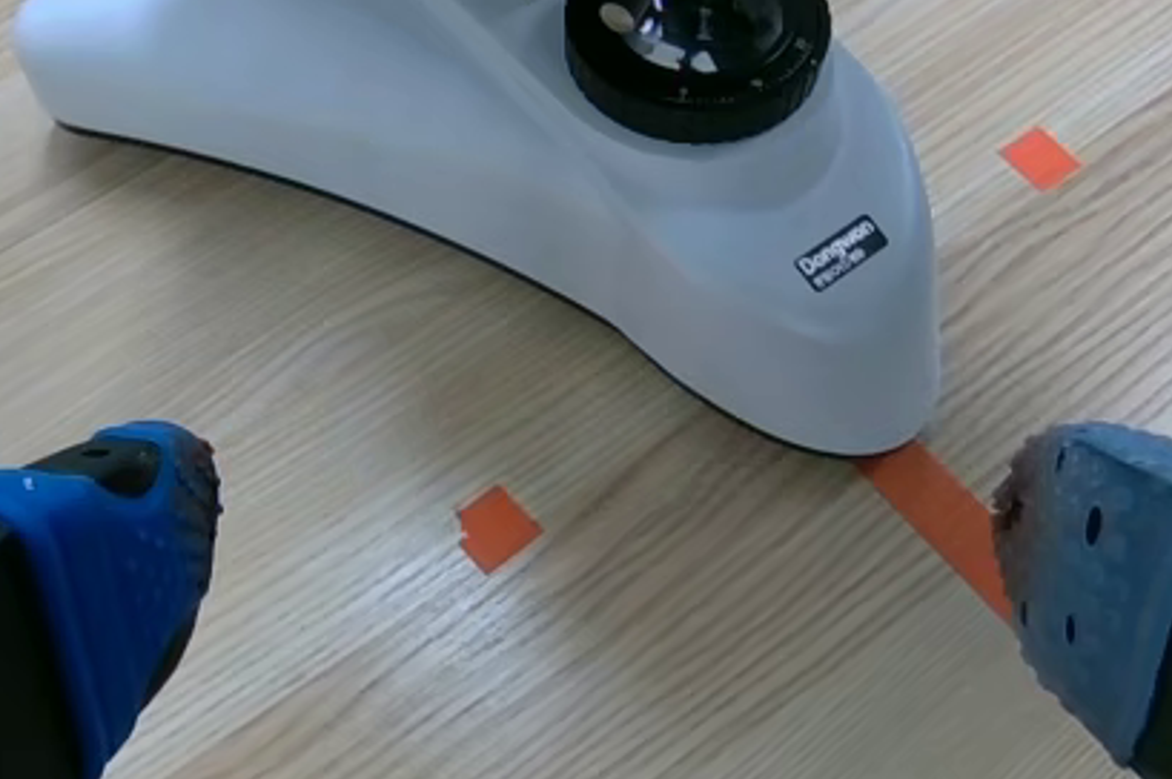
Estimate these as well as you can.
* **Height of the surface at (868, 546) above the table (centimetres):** 0.0
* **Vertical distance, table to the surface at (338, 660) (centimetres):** 0.0
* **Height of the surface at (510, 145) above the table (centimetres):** 6.2
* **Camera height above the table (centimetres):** 28.2
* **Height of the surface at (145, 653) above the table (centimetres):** 17.9
